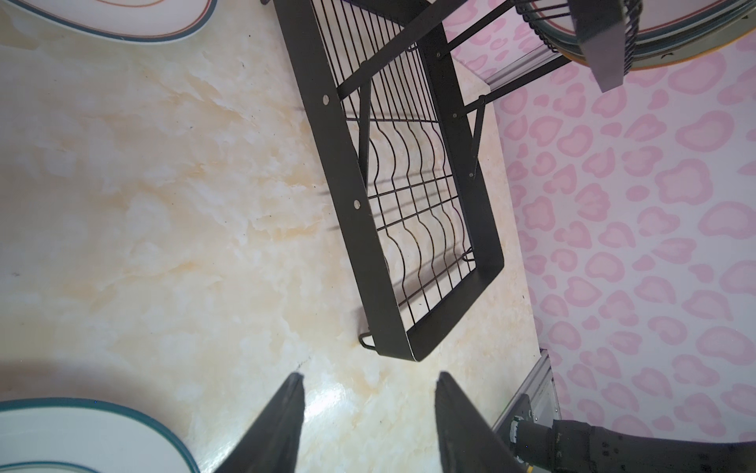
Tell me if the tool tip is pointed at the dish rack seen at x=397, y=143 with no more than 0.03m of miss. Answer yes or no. No.
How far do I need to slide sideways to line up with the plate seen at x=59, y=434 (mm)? 167mm to the left, roughly.
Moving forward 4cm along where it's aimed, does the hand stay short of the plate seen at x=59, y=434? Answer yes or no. No.
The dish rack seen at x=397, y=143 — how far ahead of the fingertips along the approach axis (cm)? Looks like 35.9cm.
